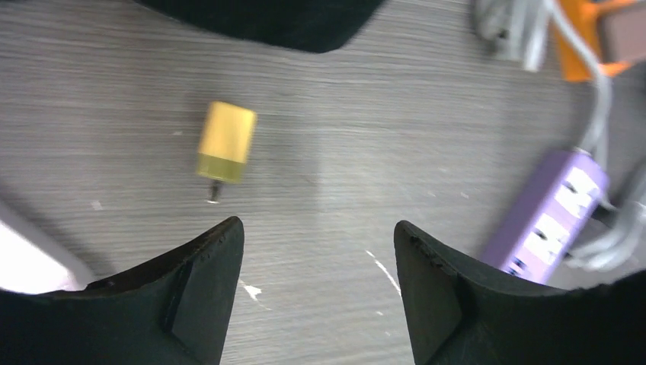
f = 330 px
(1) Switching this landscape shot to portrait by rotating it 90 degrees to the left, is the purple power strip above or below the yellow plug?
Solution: above
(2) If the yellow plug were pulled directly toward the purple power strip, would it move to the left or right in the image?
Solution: right
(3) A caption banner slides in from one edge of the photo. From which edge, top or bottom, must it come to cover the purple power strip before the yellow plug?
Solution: bottom
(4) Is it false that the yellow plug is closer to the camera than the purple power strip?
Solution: no
